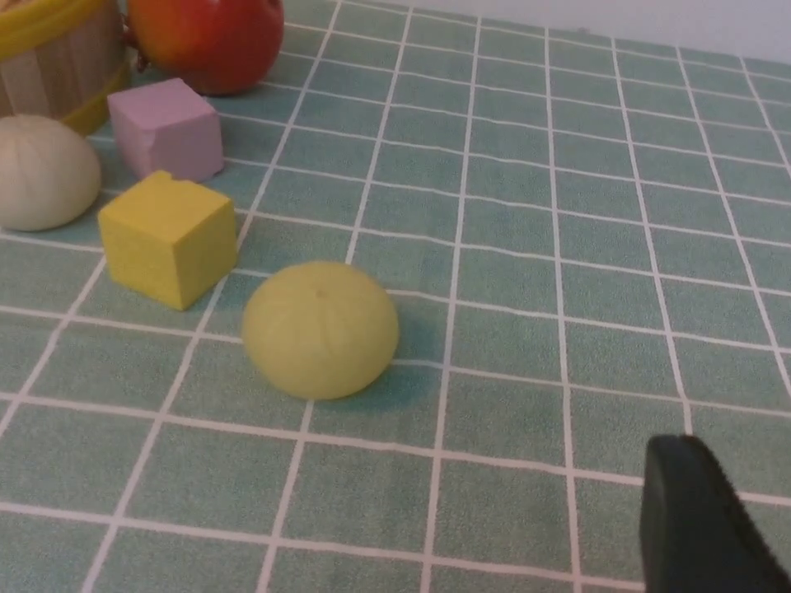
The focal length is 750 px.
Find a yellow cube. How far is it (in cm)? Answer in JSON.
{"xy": [168, 221], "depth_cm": 28.1}
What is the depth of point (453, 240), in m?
0.354
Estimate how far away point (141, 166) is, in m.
0.340
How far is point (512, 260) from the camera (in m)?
0.348
